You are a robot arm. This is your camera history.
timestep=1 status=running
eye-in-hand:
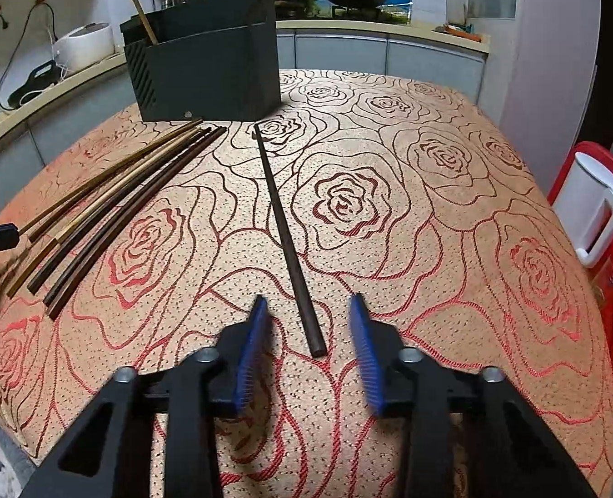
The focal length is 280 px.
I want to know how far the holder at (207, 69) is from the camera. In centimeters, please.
25
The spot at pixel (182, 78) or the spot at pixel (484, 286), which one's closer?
spot at pixel (484, 286)
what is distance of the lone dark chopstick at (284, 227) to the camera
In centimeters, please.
17
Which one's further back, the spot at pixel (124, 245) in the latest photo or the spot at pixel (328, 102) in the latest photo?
spot at pixel (328, 102) in the latest photo
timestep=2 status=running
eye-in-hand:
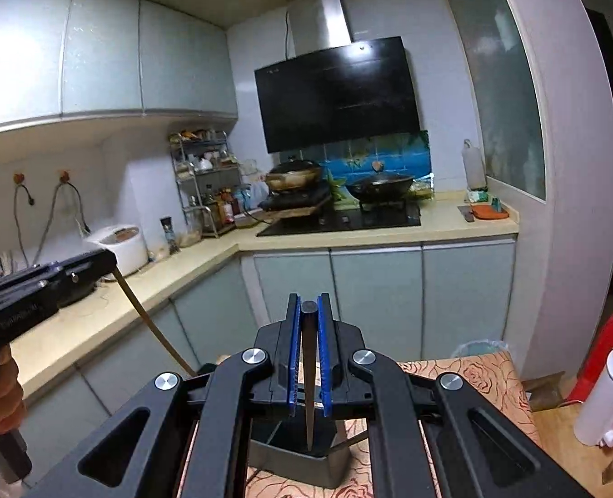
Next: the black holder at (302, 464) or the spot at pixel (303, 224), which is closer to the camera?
black holder at (302, 464)
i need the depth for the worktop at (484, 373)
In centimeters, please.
41
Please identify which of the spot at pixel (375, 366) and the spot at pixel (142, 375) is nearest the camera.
spot at pixel (375, 366)
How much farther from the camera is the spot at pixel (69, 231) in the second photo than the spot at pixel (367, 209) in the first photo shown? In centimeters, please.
82
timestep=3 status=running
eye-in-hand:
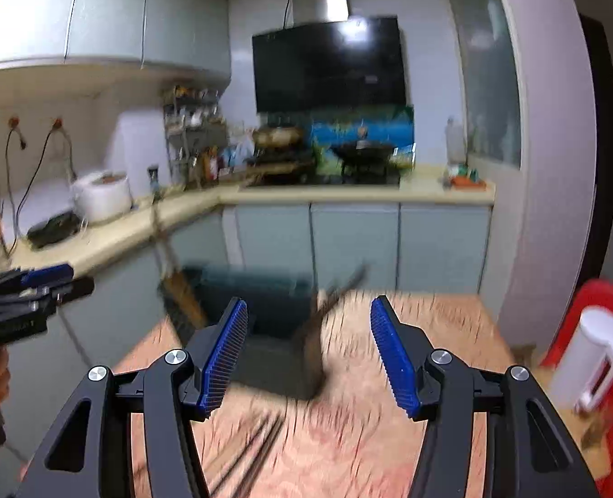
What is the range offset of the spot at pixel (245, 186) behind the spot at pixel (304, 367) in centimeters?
105
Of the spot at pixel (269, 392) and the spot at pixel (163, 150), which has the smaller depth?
spot at pixel (269, 392)
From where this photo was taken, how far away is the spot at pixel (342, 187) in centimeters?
113
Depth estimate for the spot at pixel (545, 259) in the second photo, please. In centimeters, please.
60
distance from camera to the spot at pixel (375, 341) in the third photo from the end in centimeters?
9
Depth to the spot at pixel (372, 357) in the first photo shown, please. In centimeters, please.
8
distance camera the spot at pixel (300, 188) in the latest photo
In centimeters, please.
118
